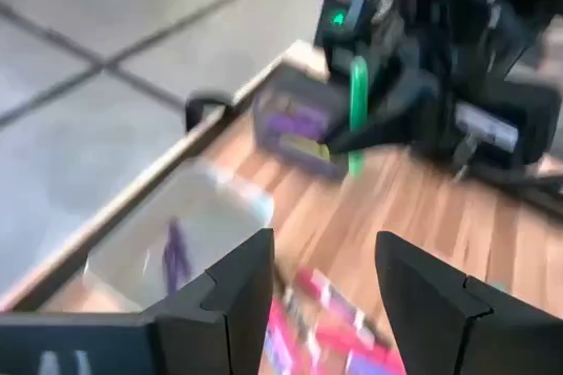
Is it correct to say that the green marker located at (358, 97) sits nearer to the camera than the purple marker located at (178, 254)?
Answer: yes
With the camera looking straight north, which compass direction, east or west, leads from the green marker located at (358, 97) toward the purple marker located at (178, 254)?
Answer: west
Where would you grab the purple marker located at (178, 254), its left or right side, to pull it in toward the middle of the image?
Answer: right
